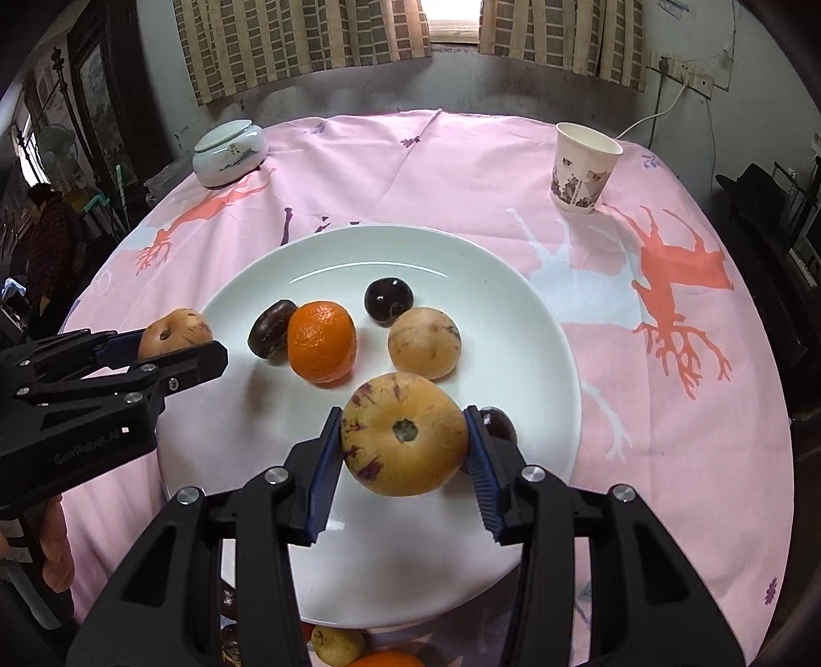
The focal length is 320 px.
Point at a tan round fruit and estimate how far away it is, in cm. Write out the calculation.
Pixel: (424, 343)
Opposite edges: (389, 331), (461, 353)
Span in the image = sqrt((461 - 389)**2 + (353 - 331)**2) = 75 px
Real span ~ 4.1 cm
Distance = focal length * real span / span in the image = 320 * 4.1 / 75 = 17.5 cm
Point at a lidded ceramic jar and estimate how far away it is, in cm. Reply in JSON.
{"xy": [230, 152], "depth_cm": 37.3}
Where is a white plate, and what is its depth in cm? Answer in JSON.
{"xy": [512, 318], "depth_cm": 18.9}
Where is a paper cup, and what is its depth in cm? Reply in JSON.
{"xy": [583, 168], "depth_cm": 23.4}
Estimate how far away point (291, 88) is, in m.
0.82
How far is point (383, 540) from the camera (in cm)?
13.7
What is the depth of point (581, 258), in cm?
23.5
